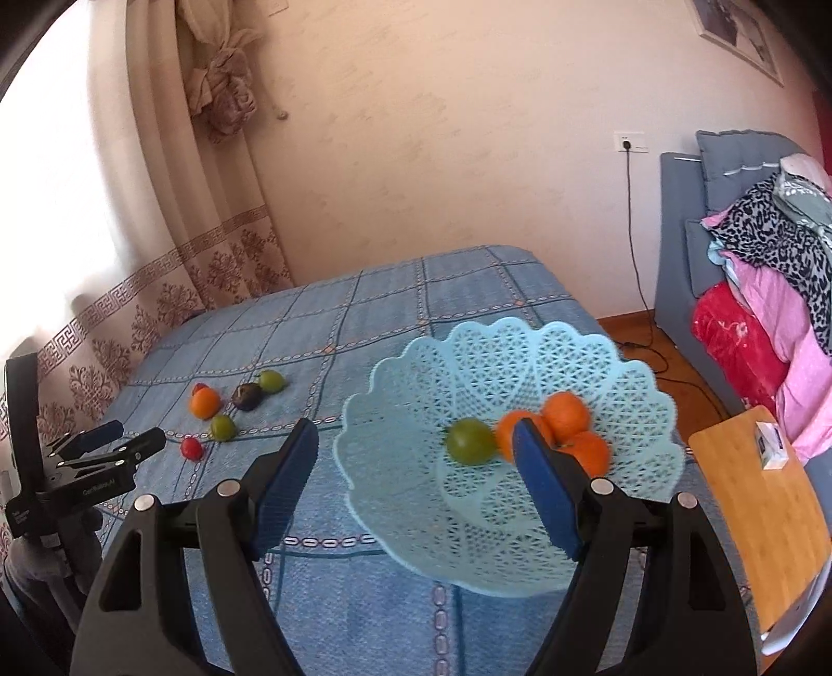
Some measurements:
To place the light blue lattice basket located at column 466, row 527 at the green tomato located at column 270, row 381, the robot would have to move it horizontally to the left in the image.
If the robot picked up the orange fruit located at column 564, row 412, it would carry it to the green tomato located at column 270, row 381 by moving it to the left in the frame.
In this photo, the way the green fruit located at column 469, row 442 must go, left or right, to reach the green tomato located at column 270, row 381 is left.
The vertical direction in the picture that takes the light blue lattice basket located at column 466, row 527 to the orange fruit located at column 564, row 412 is up.
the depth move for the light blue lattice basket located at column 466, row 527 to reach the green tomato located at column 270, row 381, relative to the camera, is farther
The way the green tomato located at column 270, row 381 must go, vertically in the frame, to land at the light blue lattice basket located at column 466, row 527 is down.
